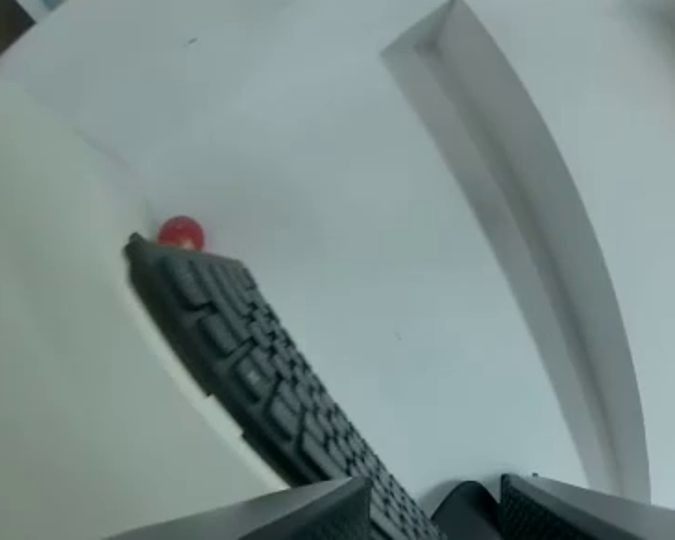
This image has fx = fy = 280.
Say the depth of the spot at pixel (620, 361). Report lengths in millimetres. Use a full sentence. The distance from the camera to the spot at pixel (620, 361) is 425 millimeters.
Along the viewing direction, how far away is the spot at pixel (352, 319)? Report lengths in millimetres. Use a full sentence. The spot at pixel (352, 319) sits 542 millimeters from the camera.
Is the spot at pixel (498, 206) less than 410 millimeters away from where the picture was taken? Nope
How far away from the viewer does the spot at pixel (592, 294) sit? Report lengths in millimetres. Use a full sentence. The distance from the camera to the spot at pixel (592, 294) is 472 millimeters.
